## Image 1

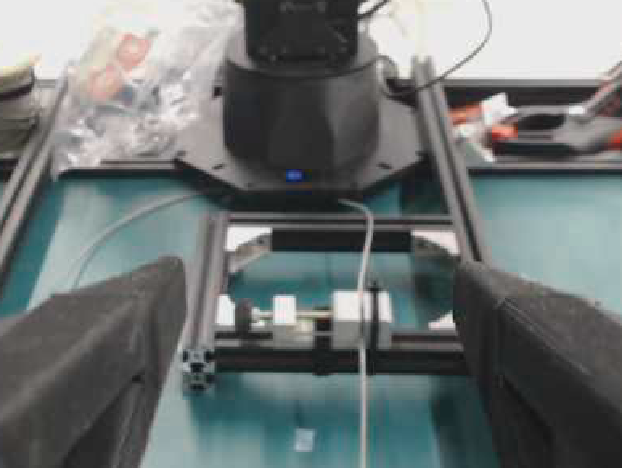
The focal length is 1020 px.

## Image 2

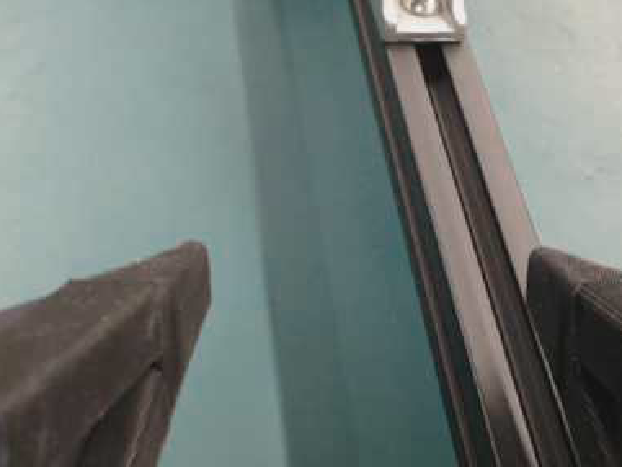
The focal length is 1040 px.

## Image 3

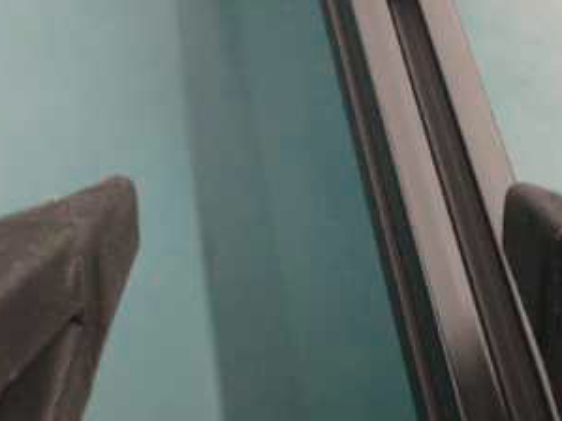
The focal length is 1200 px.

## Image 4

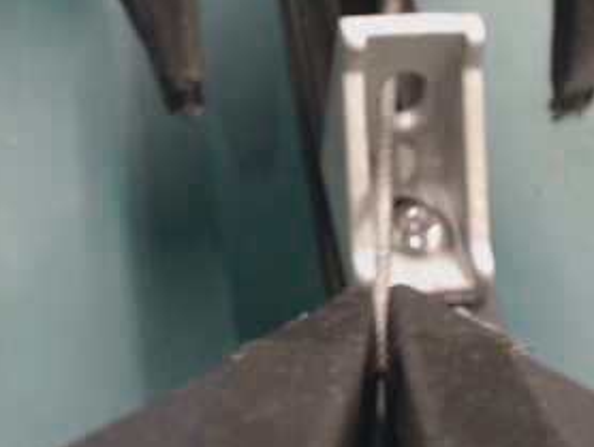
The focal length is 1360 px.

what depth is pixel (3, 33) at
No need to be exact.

267 millimetres

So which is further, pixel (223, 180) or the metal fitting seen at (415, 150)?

Pixel (223, 180)

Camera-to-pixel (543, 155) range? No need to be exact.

258 millimetres

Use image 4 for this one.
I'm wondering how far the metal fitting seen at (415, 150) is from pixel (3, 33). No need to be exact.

109 millimetres

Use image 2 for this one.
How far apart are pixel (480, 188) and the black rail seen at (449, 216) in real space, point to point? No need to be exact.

15 millimetres

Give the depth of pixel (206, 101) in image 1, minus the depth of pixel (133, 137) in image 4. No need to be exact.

656 millimetres

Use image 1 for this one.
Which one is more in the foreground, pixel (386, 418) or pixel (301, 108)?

Pixel (386, 418)

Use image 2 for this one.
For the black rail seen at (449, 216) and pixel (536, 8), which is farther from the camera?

Pixel (536, 8)

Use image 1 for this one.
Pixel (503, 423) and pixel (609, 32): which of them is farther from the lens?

Pixel (609, 32)

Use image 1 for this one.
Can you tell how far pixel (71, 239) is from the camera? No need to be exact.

740 millimetres

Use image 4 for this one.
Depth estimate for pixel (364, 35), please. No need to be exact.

176 millimetres

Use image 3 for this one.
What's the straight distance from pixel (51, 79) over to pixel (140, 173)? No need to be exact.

31 millimetres

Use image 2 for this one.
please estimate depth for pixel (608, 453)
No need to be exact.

132 millimetres

